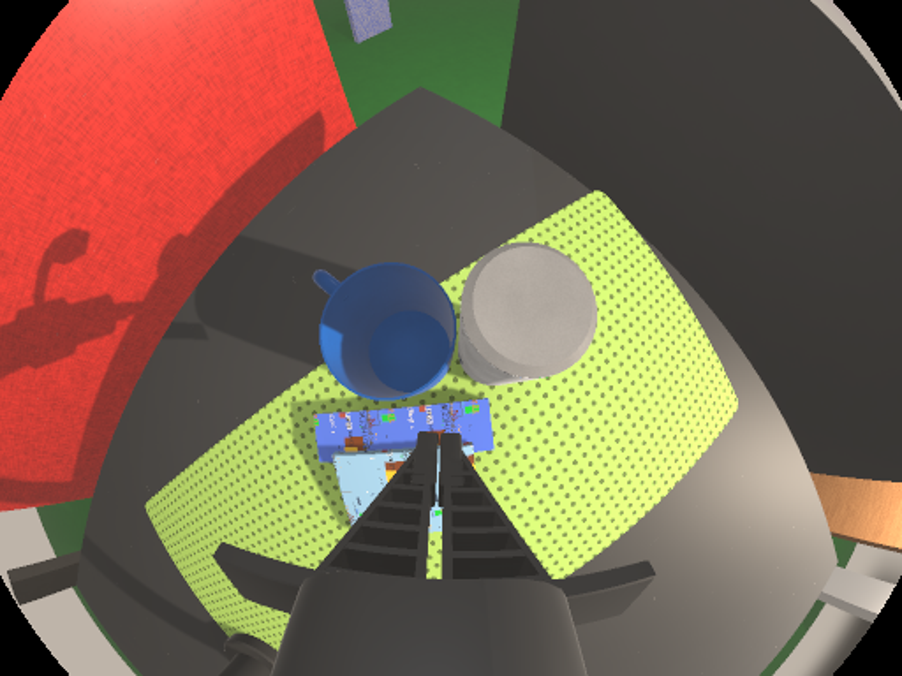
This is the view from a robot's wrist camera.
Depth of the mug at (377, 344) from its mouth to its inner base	84 mm
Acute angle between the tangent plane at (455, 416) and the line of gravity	90 degrees
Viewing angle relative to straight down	10 degrees
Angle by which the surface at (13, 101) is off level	90 degrees
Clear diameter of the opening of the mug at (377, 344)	68 mm
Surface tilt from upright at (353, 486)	77 degrees
